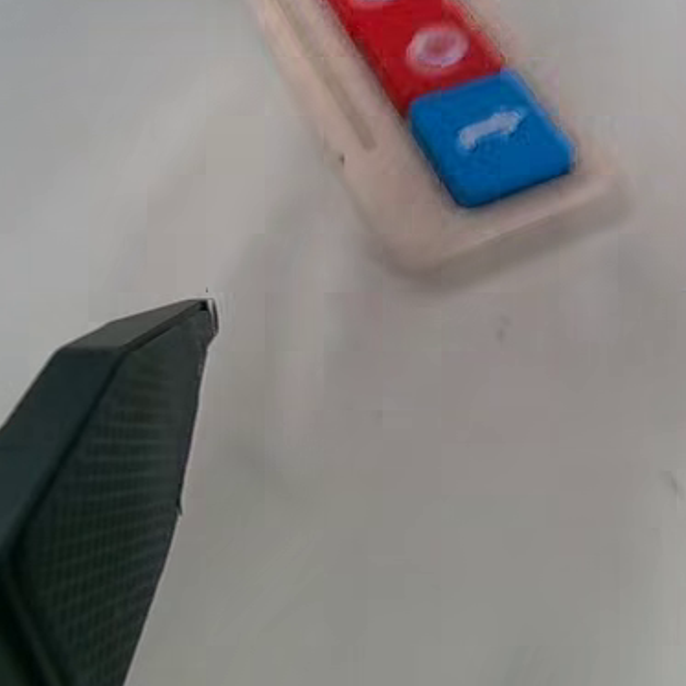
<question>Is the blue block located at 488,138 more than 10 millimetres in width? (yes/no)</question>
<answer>Yes.</answer>
